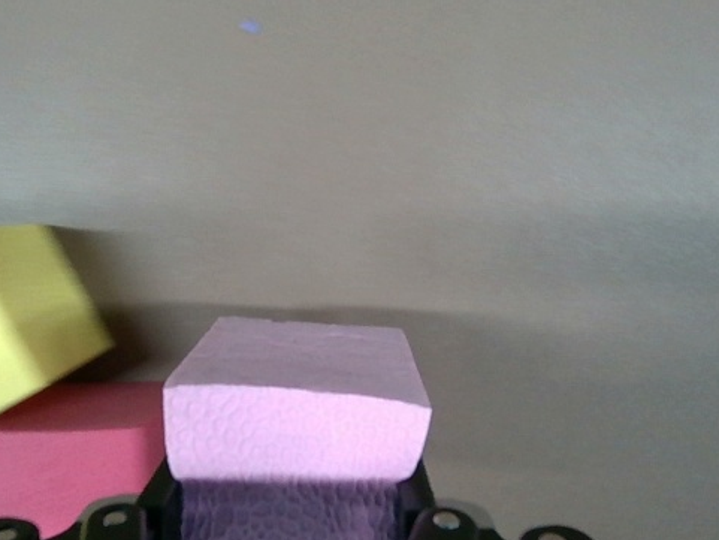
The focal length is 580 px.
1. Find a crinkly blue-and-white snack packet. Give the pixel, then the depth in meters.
not visible
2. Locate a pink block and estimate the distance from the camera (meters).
[298, 404], 0.126 meters
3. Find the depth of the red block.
0.187 meters
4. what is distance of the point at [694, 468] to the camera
0.258 meters
